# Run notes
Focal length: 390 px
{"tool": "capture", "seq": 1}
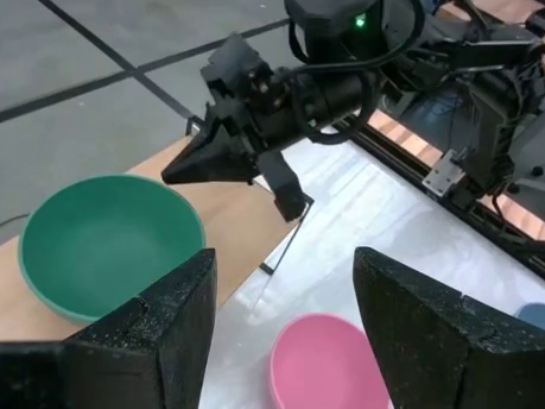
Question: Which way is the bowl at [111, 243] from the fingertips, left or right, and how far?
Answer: Left 141 millimetres

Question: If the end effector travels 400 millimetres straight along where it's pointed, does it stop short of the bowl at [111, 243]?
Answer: No

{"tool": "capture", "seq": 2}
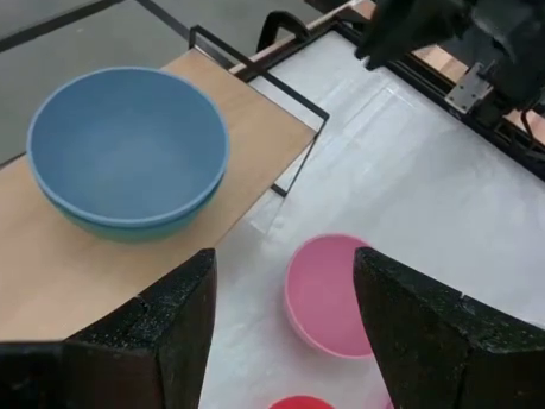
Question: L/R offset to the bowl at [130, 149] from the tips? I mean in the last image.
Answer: Left 114 millimetres

